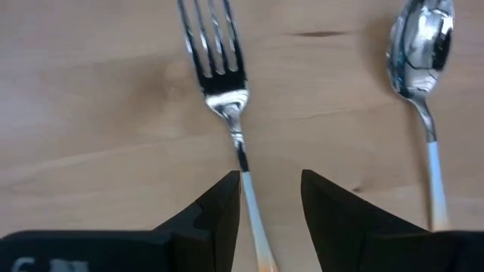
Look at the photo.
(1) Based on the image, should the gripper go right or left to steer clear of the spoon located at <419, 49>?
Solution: left
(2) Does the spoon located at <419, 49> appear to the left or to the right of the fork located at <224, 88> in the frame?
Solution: right
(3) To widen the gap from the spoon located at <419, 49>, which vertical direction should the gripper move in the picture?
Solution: down
